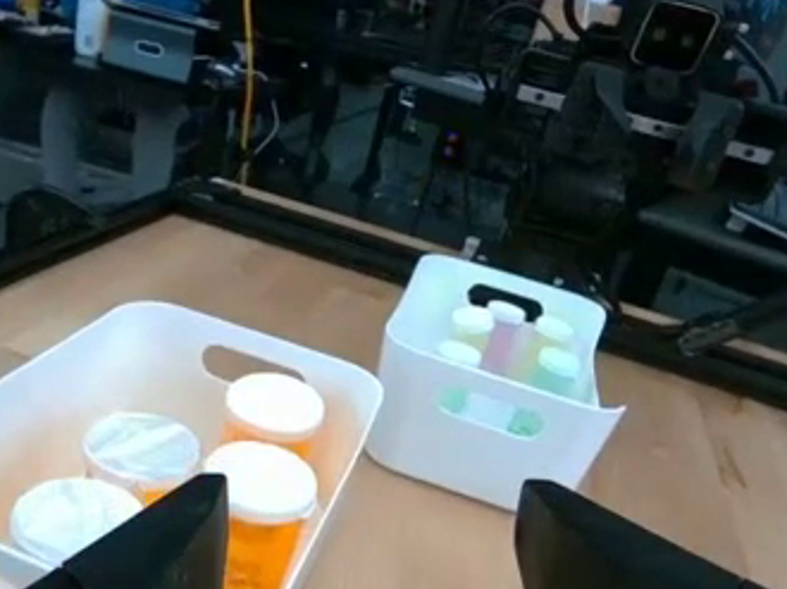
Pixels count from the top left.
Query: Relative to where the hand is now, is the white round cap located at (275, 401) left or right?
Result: Left
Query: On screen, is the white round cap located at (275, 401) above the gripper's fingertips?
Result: Yes
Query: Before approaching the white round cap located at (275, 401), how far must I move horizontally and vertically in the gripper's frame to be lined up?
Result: 25 mm to the left, 76 mm down
